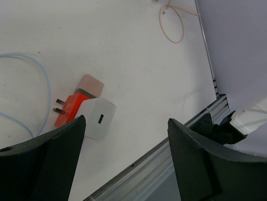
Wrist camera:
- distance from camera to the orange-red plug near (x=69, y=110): 10.2 in
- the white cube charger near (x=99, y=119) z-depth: 8.5 in
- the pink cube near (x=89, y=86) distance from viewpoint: 11.7 in
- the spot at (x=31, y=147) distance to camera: 3.1 in
